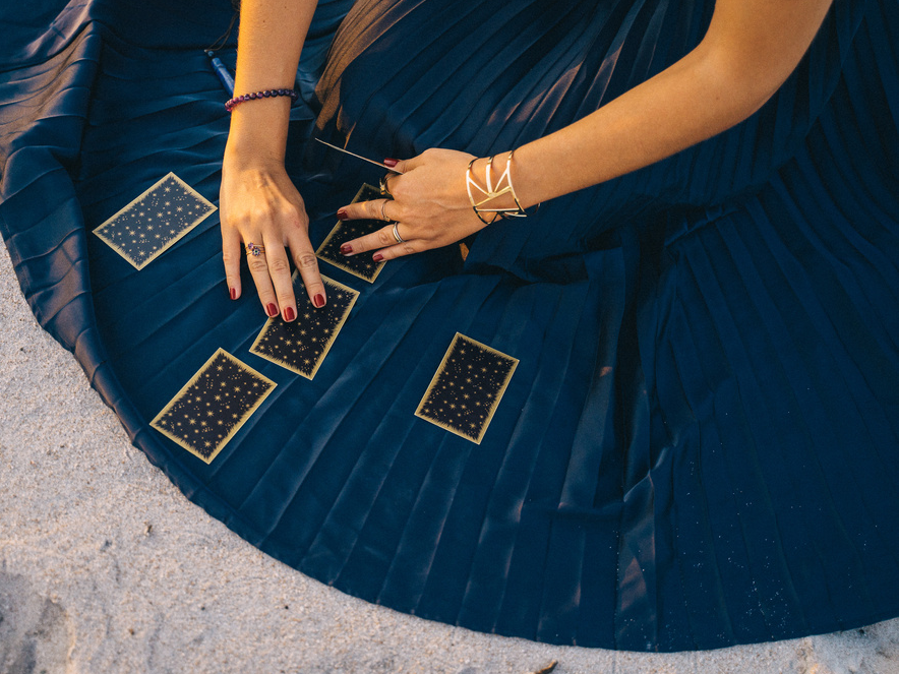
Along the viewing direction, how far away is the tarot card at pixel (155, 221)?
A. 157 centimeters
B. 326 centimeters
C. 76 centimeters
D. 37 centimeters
C. 76 centimeters
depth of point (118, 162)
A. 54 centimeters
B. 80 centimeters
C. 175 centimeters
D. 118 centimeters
B. 80 centimeters
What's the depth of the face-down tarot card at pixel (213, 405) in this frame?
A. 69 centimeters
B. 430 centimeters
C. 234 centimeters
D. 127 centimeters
A. 69 centimeters
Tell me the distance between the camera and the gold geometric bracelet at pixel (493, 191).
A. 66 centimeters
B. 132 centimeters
A. 66 centimeters
